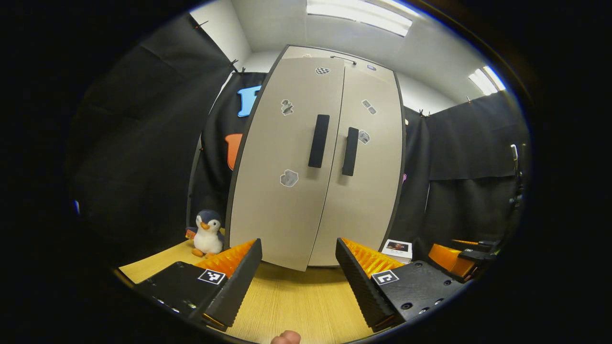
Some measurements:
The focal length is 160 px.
Where along the depth axis is the surface at column 281, row 241, counting from the camera (centimeters)? A rough figure will do. Answer in JSON. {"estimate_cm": 34}
Can you tell how far the surface at column 339, row 227 is from the camera (centimeters)? A rough figure will do. Answer in JSON. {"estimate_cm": 37}
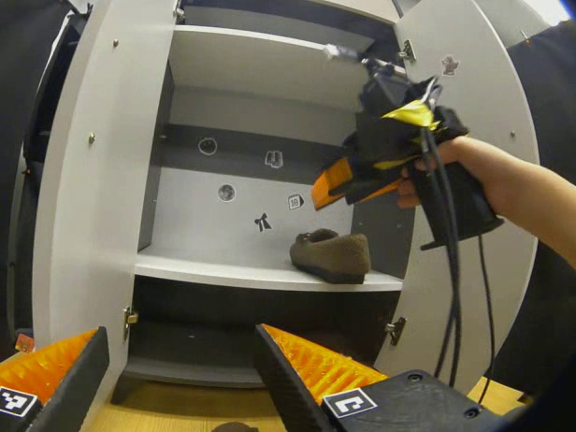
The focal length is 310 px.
Where along the depth axis is the surface at column 297, row 107, counting from the camera (centimeters)? A rough figure will do. Answer in JSON. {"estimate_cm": 78}
Can you tell how far the surface at column 280, row 200 is from the camera (centimeters)? A rough figure will do. Answer in JSON. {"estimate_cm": 79}
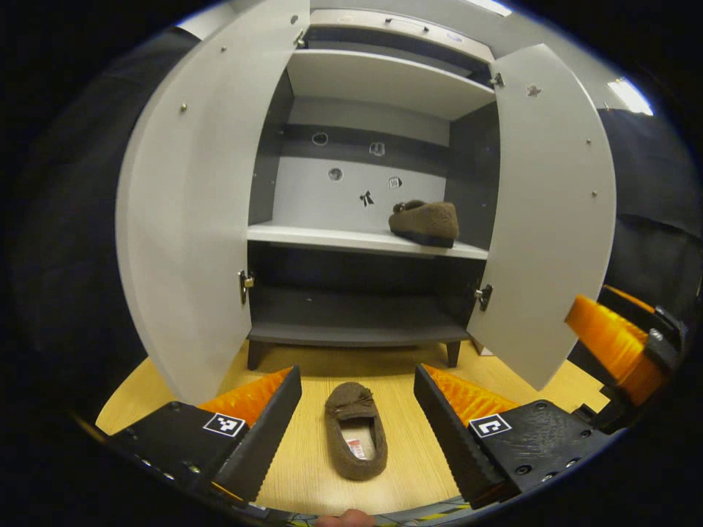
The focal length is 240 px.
Where along the depth axis is the surface at column 531, row 161, counting from the camera (centimeters)? A rough figure will do. Answer in JSON. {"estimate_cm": 31}
Can you tell how far the surface at column 399, row 96 is from the camera (centimeters)? A rough figure will do. Answer in JSON. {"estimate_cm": 52}
